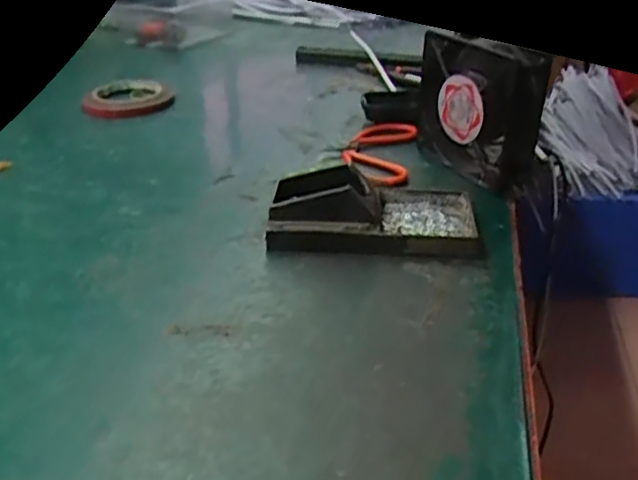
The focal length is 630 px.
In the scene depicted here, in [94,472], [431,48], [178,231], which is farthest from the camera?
[431,48]

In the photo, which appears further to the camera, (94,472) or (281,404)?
(281,404)

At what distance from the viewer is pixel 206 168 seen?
613 millimetres

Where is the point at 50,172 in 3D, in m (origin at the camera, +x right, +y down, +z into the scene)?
(-0.259, -0.065, 0.610)

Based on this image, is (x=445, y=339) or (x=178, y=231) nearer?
(x=445, y=339)

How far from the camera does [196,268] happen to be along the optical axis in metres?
0.459

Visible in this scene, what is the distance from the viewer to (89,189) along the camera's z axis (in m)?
0.576

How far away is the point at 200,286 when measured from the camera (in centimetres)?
44.1

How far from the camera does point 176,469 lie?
30.8cm

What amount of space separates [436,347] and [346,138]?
13.20 inches

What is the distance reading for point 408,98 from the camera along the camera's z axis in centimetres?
78.2

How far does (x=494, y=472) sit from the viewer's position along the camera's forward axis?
1.003 ft

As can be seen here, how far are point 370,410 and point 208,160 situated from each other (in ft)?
1.189

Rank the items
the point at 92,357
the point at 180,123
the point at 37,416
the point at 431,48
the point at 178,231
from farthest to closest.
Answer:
the point at 180,123
the point at 431,48
the point at 178,231
the point at 92,357
the point at 37,416

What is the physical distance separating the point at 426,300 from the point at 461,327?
32 mm

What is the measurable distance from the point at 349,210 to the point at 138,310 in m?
0.169

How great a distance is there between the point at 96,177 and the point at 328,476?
40.1 cm

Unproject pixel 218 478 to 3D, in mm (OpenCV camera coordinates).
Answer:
(-48, 114, 303)

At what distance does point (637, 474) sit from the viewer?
118.8 cm

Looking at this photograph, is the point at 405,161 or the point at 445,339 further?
the point at 405,161

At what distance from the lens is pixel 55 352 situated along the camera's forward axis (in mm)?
382

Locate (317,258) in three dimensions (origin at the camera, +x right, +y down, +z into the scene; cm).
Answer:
(-0.1, 1.3, 46.8)

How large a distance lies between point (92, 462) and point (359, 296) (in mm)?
198
